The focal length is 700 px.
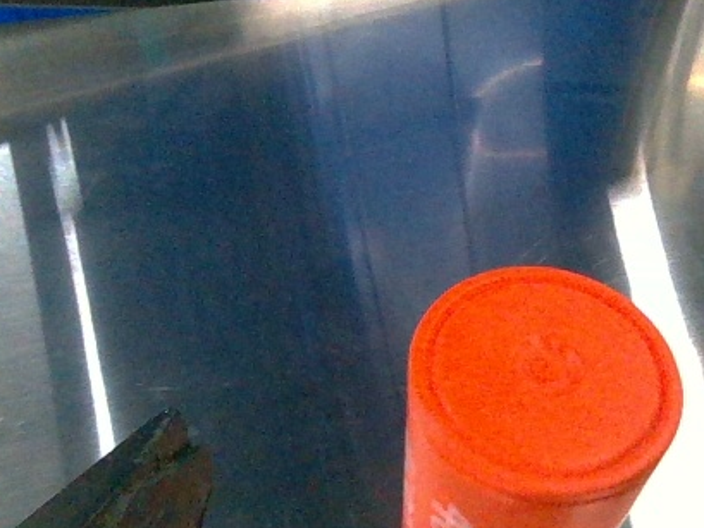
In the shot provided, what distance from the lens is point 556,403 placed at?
0.12m

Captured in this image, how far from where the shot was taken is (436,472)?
12.2 centimetres

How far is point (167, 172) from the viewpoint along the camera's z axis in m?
0.32

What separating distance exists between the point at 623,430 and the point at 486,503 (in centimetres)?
2.7

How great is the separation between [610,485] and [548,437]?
0.041ft

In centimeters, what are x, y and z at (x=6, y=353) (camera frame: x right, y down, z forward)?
(-11.4, 3.0, 24.3)

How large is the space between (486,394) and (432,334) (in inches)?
0.59

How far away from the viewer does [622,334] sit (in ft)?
0.41

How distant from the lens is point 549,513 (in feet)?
0.37

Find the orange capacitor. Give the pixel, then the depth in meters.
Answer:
(541, 473), 0.110 meters

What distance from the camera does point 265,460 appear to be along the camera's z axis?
0.21 metres

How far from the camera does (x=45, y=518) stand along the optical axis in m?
0.08

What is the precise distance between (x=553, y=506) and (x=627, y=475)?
13mm

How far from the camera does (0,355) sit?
24.3 cm

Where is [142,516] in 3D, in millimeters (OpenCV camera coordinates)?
(-24, 29, 82)
